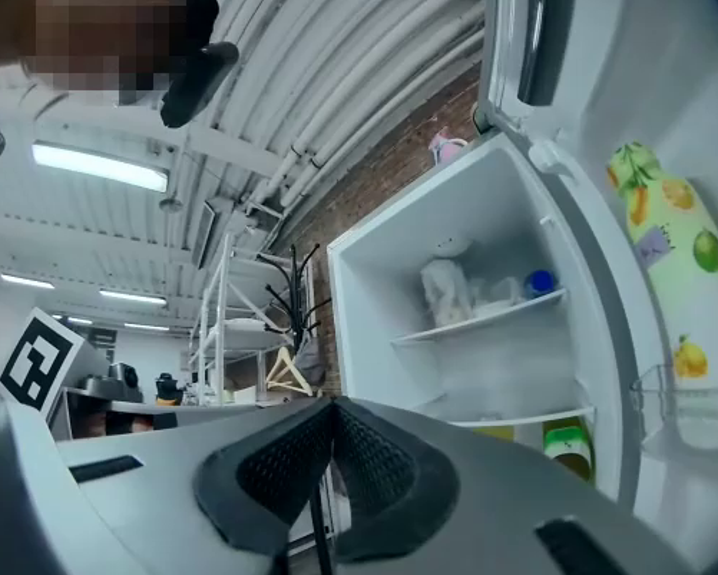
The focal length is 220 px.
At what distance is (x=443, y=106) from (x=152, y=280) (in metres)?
4.594

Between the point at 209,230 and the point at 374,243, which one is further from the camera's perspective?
the point at 209,230

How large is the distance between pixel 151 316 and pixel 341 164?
4.807m

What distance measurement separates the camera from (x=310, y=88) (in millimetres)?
1181

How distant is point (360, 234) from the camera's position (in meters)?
0.493

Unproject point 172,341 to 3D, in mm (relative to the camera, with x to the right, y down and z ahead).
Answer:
(-3930, 1185, 3534)

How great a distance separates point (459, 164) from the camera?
1.112 ft

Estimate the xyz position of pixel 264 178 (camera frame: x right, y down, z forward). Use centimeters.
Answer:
(-80.7, -95.8, 164.4)

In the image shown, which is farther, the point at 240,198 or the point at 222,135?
the point at 240,198

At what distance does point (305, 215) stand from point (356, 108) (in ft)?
3.343

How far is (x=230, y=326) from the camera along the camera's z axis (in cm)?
104.0

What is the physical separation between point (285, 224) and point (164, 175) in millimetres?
1169

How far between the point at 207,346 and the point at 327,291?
99.3 cm

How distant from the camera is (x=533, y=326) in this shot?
53.7 cm

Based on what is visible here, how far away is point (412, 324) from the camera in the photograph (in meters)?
0.643

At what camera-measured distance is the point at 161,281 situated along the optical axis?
2.910 meters

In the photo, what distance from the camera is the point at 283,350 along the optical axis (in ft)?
2.790

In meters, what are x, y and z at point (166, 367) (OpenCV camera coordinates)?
(-3.910, 1.689, 3.276)

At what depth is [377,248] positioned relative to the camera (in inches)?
20.84

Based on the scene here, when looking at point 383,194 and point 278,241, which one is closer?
point 383,194

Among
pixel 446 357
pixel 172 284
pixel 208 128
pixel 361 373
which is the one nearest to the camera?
pixel 361 373

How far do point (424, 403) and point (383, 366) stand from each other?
21.2cm

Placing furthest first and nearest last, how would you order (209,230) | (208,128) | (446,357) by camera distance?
(209,230)
(208,128)
(446,357)
